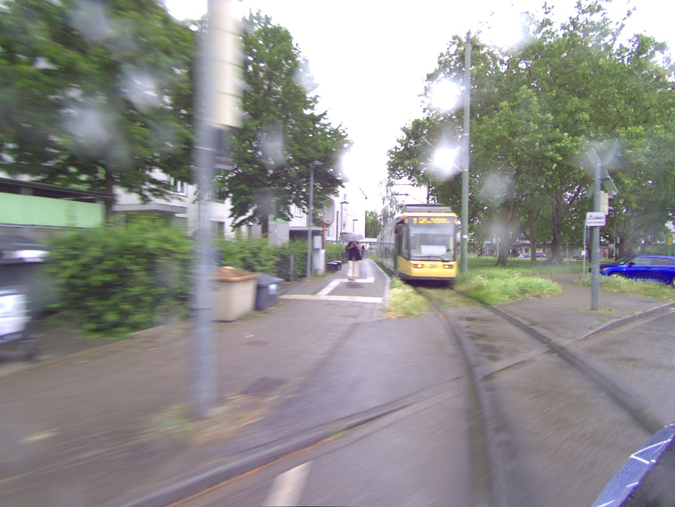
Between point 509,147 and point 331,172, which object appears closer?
point 331,172

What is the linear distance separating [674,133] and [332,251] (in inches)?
704

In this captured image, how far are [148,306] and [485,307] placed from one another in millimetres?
8186

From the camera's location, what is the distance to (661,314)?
1121 centimetres

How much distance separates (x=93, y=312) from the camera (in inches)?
242

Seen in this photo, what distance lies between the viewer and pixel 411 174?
2763 centimetres

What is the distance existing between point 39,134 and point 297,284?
28.8ft

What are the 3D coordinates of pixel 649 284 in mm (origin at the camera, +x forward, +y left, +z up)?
(18414, -12939, -1234)

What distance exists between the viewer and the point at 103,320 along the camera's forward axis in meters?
6.20

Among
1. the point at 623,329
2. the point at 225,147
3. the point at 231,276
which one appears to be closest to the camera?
the point at 225,147

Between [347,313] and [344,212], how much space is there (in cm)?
6855

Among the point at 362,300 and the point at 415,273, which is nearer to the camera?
the point at 362,300

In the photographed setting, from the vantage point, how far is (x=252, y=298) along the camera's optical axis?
8347mm

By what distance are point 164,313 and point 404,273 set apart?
11.9 meters

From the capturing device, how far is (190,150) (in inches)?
385

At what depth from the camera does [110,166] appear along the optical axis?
7930 millimetres

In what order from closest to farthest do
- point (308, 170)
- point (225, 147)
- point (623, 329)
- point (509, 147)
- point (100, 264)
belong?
point (225, 147), point (100, 264), point (623, 329), point (308, 170), point (509, 147)

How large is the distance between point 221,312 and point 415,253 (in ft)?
35.5

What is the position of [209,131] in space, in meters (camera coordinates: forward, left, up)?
(3.43, 1.07, 0.98)

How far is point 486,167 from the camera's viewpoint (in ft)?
72.4

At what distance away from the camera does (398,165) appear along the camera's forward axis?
27653 millimetres

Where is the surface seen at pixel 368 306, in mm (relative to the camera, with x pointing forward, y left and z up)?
(9980, -703, -1208)

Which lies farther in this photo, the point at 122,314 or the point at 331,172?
the point at 331,172
